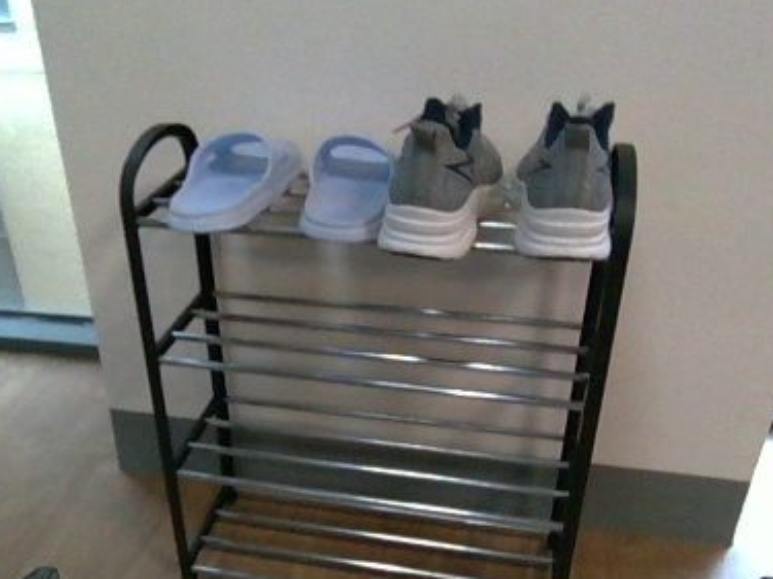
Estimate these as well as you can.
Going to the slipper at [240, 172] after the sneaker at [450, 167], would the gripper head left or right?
left

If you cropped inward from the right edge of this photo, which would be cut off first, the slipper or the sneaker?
the sneaker

